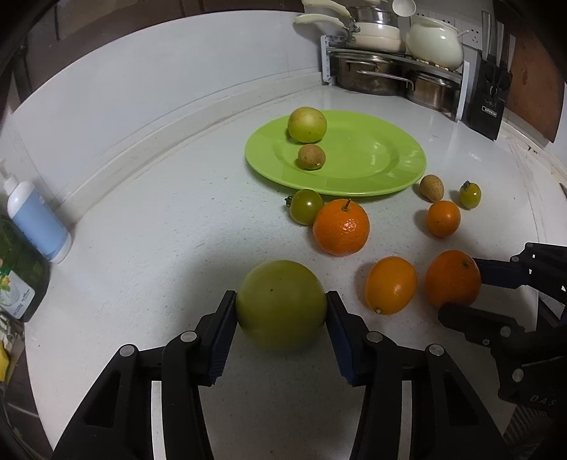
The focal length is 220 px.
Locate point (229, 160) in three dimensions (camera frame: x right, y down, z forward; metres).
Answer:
(-0.067, -0.104, 0.264)

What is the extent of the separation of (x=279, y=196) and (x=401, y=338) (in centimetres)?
16.0

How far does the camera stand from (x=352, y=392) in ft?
0.316

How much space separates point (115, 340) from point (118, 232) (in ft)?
0.447

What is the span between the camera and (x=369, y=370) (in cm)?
6.2

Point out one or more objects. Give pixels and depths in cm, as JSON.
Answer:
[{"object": "big round green fruit", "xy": [281, 305], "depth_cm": 9.0}, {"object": "white speckled counter", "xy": [149, 219], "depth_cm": 21.1}, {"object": "round lime-green plastic plate", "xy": [358, 166], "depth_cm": 21.6}, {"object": "yellow-green apple-like fruit", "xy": [307, 125], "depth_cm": 22.8}, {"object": "small brown round fruit", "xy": [311, 156], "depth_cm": 20.1}]

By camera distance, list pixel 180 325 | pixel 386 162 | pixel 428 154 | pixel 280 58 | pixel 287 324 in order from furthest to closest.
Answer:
pixel 280 58 → pixel 428 154 → pixel 386 162 → pixel 180 325 → pixel 287 324

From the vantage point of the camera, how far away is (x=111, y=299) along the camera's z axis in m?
0.150

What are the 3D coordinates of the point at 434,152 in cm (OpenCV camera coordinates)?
(22.4, -12.9, 24.1)

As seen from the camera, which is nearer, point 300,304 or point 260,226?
point 300,304

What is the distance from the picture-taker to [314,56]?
0.451 metres

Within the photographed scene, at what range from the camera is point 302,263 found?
0.156 m

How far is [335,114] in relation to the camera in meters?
0.292

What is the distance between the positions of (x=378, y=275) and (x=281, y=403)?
0.092 meters

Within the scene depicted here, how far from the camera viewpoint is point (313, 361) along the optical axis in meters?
0.112

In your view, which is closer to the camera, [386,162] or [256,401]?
[256,401]

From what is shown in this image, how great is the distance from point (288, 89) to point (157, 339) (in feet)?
1.854

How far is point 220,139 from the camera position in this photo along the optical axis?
1.035 feet
